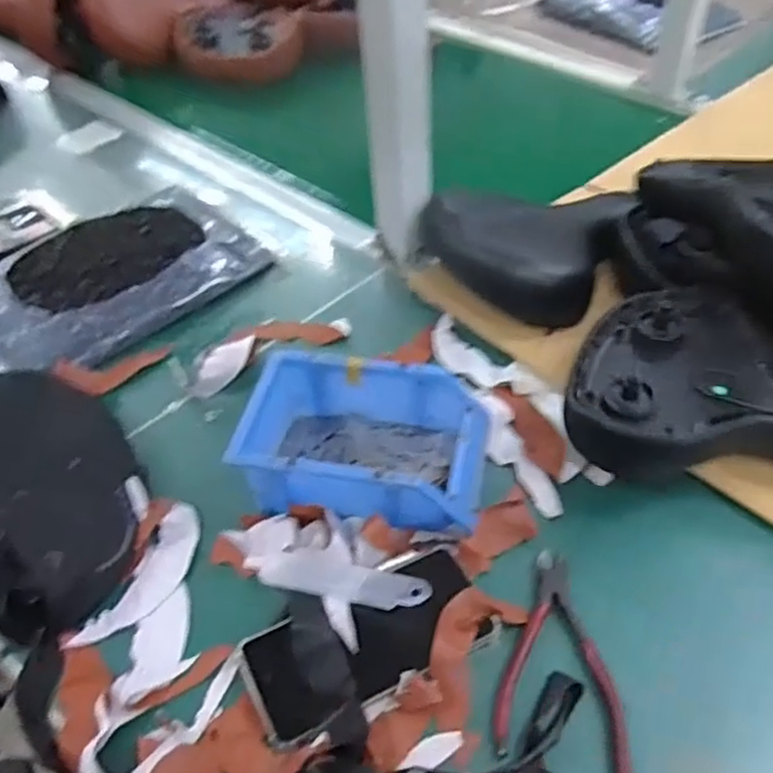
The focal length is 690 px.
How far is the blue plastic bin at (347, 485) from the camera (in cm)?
52.8
